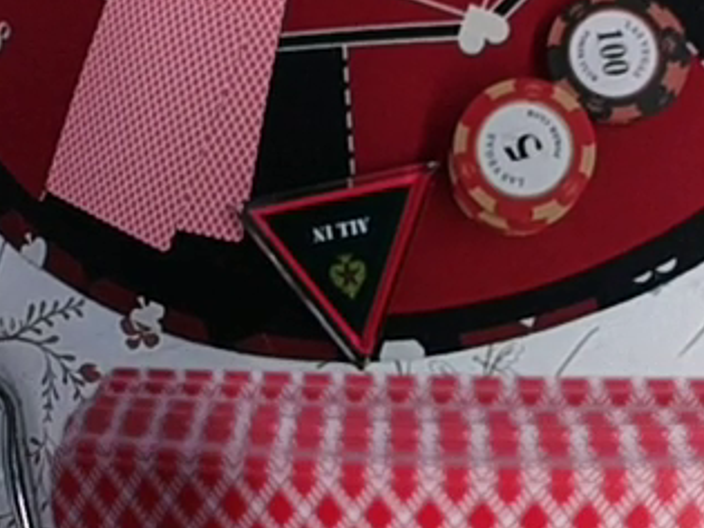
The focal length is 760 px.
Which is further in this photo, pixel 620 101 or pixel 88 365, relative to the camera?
pixel 88 365

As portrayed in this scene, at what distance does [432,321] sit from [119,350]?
122 millimetres

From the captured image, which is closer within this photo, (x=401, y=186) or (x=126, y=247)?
(x=401, y=186)

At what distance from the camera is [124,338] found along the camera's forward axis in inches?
11.01

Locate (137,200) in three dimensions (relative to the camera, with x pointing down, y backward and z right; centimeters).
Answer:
(-2.3, -27.0, -7.8)

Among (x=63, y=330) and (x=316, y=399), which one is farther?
(x=63, y=330)

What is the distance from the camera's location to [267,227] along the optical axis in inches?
9.92

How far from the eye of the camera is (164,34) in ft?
0.863

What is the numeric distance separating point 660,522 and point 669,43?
0.616 ft

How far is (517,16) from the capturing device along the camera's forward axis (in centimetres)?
22.6

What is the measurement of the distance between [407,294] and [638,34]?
108 mm

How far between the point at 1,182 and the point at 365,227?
160 millimetres

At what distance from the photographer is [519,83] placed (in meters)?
0.204

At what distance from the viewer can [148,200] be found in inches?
10.58

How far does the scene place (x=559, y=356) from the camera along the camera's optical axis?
231 millimetres

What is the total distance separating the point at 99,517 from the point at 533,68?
200 mm

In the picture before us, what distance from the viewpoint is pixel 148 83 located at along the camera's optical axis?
266mm

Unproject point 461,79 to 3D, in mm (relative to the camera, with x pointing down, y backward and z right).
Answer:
(-58, -232, 34)

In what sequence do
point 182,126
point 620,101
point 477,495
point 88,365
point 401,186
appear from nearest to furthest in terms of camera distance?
point 477,495
point 620,101
point 401,186
point 182,126
point 88,365

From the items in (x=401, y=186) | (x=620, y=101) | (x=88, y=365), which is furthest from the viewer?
(x=88, y=365)

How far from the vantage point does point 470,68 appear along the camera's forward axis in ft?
0.758

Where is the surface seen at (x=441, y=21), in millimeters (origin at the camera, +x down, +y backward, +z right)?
(-77, -233, 28)

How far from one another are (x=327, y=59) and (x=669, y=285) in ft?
0.430
